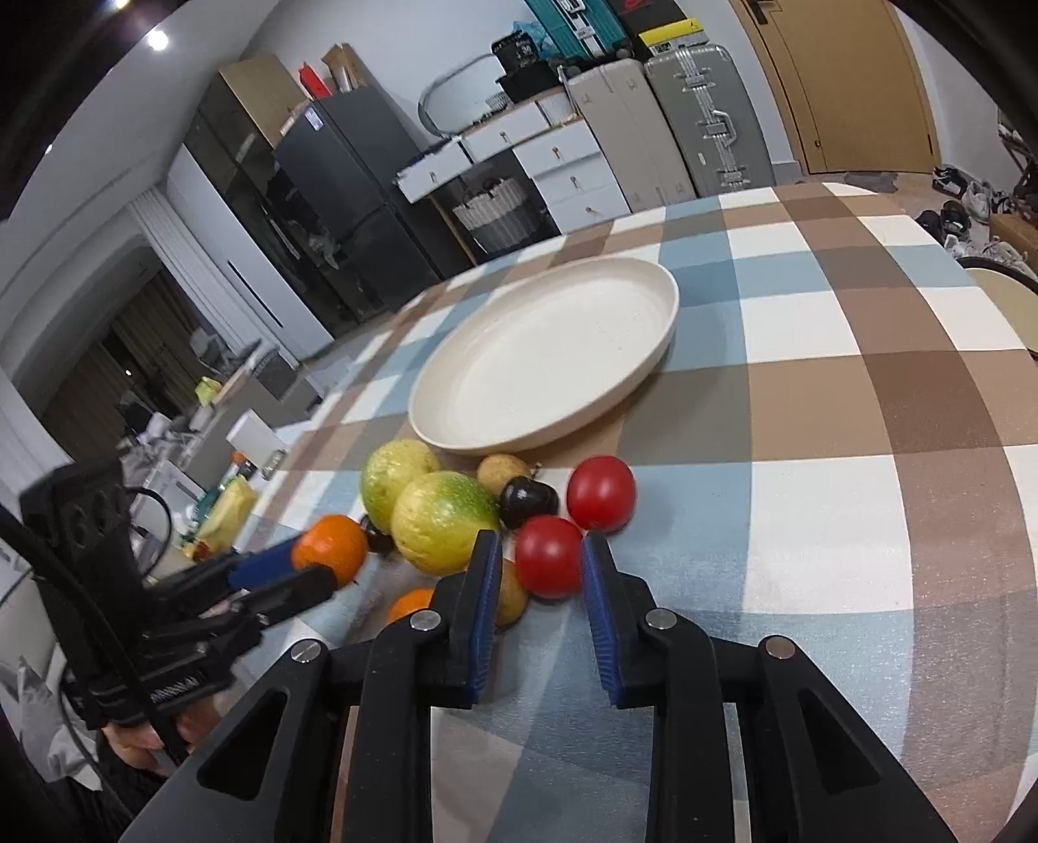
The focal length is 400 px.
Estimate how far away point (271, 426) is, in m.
1.21
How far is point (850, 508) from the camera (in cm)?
11.7
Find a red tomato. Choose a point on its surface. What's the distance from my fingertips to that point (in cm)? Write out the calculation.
Where the fingertips would meet: pixel (541, 558), depth ≈ 12.9 cm
Red tomato: pixel (549, 563), depth ≈ 13.9 cm
Forward = object depth - fingertip depth = 13.9 - 12.9 = 1.0 cm
Right of the fingertips ≈ 0.3 cm
Down from the fingertips ≈ 0.4 cm
Total distance = √(forward² + right² + down²) = √(1.0² + 0.3² + 0.4²) = 1.1 cm
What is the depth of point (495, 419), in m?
0.26
